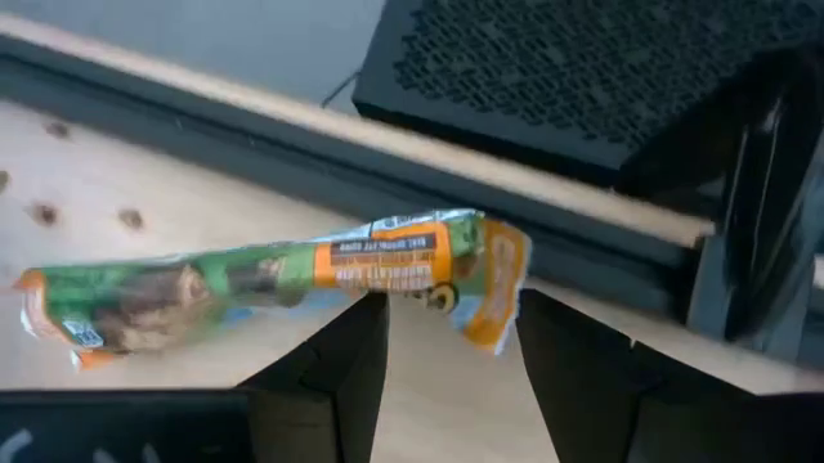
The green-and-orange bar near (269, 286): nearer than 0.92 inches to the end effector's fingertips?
Nope.
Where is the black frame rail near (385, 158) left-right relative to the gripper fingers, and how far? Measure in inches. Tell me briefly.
Maybe 0.7 inches to the left.
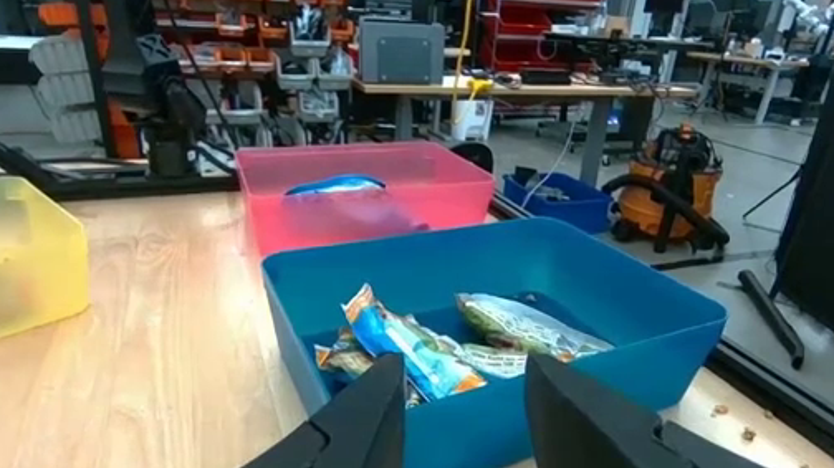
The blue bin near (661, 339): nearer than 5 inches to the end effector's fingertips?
Nope.
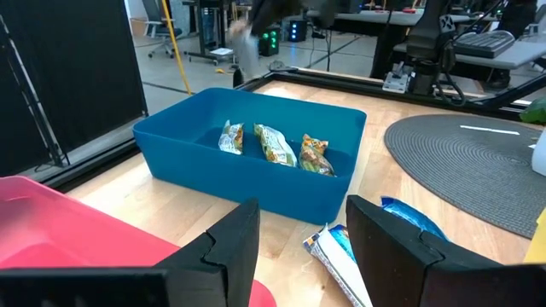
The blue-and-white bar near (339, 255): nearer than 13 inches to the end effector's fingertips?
Yep.
